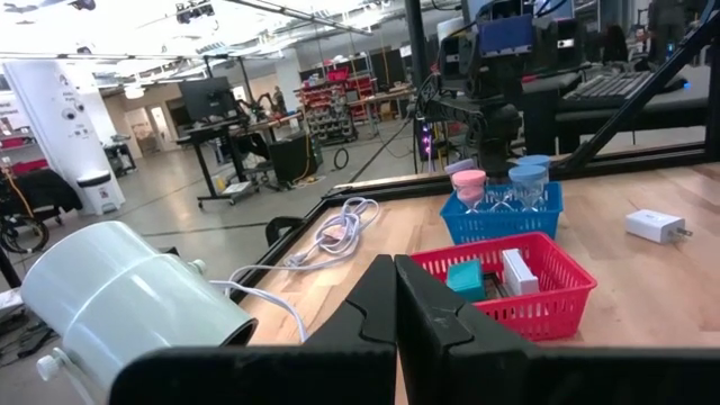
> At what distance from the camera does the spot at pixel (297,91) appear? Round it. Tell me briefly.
Relative to the camera, the spot at pixel (297,91) sits at a depth of 489 cm.
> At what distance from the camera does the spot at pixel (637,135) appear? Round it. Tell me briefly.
Relative to the camera, the spot at pixel (637,135) sits at a depth of 84 cm.
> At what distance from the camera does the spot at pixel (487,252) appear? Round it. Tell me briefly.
Relative to the camera, the spot at pixel (487,252) sits at a depth of 40 cm.
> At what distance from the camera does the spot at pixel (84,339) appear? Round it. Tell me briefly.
Relative to the camera, the spot at pixel (84,339) sits at a depth of 25 cm.
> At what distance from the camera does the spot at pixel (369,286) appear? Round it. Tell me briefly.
Relative to the camera, the spot at pixel (369,286) sits at a depth of 8 cm.
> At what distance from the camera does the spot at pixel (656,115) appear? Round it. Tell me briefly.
Relative to the camera, the spot at pixel (656,115) sits at a depth of 81 cm.
